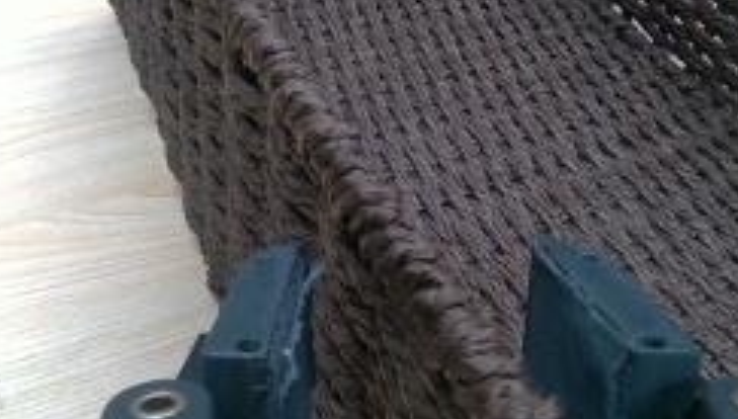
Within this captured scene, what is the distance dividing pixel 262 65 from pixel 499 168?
16.9 cm

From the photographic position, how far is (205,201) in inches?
8.29

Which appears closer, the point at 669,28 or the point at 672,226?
the point at 672,226

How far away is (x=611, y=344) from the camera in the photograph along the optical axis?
7.7 centimetres

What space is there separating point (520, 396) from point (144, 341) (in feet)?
0.558

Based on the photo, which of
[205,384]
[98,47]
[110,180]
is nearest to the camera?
[205,384]

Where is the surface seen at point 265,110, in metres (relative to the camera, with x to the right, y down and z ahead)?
(-0.018, -0.017, 0.119)

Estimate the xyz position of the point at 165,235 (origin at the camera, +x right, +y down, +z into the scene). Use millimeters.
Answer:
(-76, 10, 245)

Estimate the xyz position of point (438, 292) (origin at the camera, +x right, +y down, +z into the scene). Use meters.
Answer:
(0.008, 0.010, 0.079)

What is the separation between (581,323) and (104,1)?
339 mm

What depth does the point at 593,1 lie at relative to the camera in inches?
14.38

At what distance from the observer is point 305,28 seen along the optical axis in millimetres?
320

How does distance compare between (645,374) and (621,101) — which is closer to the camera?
(645,374)

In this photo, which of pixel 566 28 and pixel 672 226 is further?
pixel 566 28

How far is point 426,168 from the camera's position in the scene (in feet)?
0.865

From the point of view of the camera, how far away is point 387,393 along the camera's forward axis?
92mm

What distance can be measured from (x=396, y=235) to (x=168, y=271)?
0.167 metres

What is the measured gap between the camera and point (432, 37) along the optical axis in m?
0.328

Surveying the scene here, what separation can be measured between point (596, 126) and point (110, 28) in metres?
0.240

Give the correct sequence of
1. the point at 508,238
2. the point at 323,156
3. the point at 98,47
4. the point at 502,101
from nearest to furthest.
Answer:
1. the point at 323,156
2. the point at 508,238
3. the point at 502,101
4. the point at 98,47

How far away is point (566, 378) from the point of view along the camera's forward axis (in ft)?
0.289

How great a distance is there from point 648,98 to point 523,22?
0.075 meters

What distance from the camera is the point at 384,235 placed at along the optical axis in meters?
0.086
